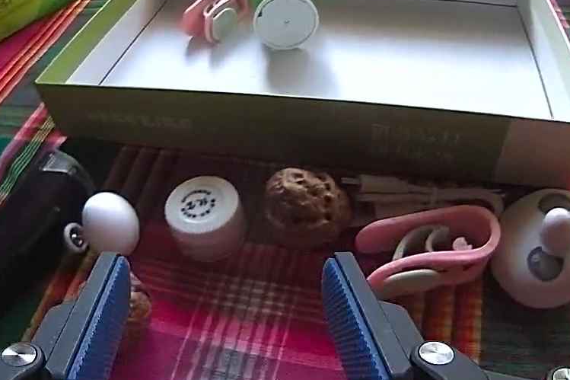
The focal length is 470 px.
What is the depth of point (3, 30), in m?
0.335
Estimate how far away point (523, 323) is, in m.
0.123
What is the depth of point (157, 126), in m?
0.201
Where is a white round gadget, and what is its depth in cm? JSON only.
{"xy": [548, 246], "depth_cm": 12.0}
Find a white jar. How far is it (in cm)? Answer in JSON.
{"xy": [204, 218], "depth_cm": 15.9}
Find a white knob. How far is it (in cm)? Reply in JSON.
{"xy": [113, 221], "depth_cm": 16.5}
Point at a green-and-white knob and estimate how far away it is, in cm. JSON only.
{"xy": [285, 14], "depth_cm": 23.3}
